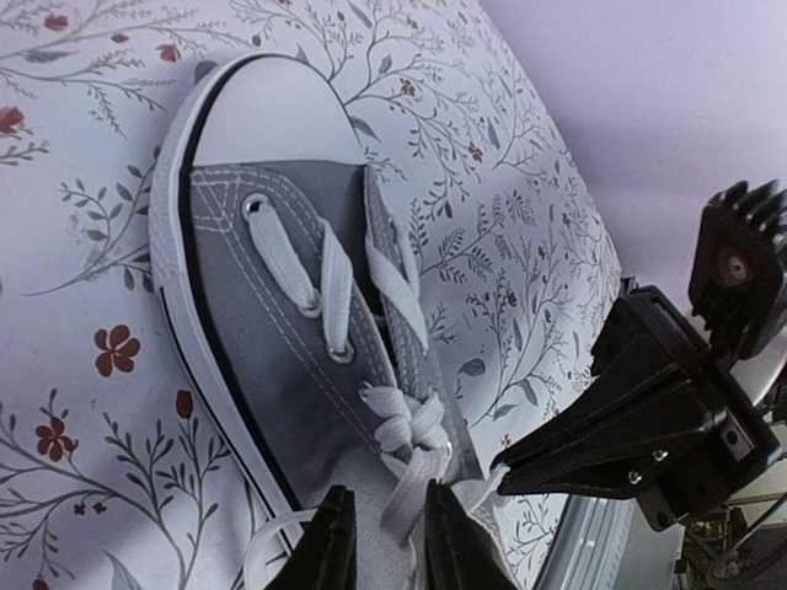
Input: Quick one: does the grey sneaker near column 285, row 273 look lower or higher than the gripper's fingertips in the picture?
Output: The grey sneaker near column 285, row 273 is higher in the picture.
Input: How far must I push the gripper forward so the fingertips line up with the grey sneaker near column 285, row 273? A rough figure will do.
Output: Still 5 centimeters.
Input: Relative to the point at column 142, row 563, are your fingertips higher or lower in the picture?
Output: The fingertips are higher in the picture.
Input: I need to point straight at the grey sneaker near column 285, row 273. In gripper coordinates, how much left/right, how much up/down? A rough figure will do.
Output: Move the gripper 3 centimeters to the left and 4 centimeters up.
